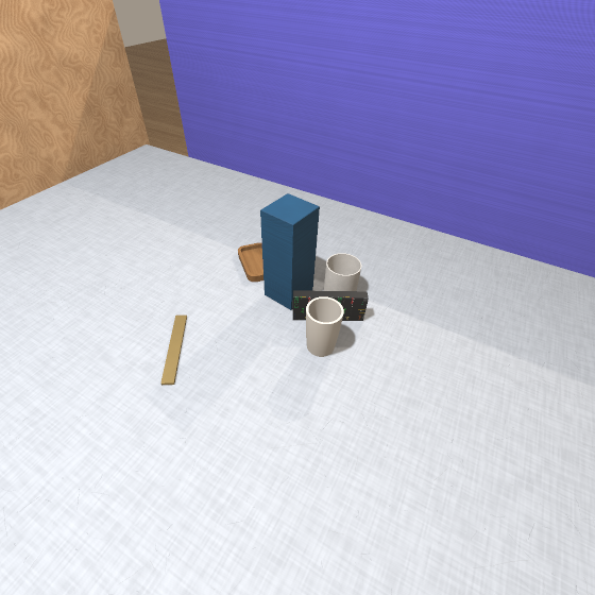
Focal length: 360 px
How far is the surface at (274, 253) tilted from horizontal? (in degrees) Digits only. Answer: 90
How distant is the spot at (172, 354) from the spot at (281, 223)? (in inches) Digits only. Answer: 9.3
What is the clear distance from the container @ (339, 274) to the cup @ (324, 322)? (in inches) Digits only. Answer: 2.7
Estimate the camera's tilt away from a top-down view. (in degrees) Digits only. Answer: 45
